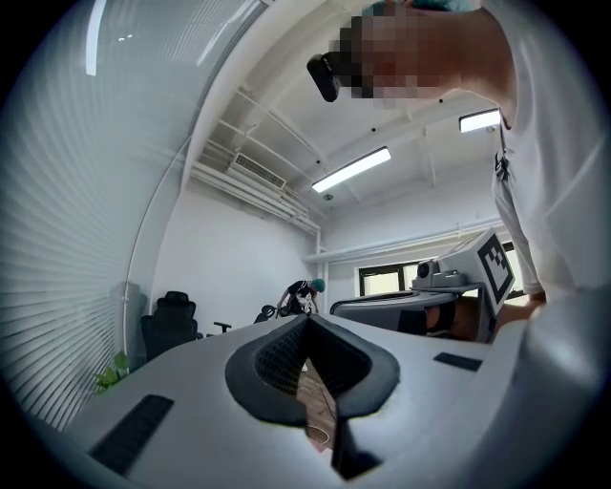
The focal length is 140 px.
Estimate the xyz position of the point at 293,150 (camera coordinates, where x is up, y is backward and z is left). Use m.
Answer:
(1.585, -2.173, 0.256)

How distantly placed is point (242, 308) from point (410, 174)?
3931 millimetres

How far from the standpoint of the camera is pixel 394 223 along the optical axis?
2602 mm

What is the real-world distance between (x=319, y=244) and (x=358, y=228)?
37.82 inches

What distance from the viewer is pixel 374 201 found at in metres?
2.993

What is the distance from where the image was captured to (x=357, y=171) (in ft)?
5.835

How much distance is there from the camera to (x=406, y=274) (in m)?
2.521

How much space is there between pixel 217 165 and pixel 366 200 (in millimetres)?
3089

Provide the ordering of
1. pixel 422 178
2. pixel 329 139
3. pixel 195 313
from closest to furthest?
pixel 195 313 < pixel 329 139 < pixel 422 178

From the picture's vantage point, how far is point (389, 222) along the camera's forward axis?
8.820 ft

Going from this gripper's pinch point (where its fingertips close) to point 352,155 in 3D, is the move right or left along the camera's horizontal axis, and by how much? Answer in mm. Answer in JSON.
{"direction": "right", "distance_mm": 723}

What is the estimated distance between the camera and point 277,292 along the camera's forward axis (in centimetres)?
274.2

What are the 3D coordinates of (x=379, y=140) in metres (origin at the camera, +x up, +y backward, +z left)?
(1.580, -1.791, -1.081)

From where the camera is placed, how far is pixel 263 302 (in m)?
2.463

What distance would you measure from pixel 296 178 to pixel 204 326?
9.841ft

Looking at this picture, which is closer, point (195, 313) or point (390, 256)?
point (195, 313)

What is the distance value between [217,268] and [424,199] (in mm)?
3888

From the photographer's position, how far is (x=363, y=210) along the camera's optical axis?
3148 mm

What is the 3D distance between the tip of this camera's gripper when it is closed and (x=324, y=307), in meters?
3.317

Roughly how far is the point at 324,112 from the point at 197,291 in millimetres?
3089

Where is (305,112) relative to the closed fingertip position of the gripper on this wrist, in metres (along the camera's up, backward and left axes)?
(1.882, -1.468, 0.059)

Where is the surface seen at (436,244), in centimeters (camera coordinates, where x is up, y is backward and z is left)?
(-1.7, -208.4, -229.9)

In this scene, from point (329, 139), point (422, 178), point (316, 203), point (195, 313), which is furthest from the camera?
point (316, 203)

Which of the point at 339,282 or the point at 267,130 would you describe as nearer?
the point at 267,130

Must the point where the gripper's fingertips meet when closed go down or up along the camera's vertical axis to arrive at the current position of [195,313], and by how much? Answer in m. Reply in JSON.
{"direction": "down", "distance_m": 0.927}

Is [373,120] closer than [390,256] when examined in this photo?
Yes

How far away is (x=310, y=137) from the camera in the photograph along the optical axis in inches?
76.55
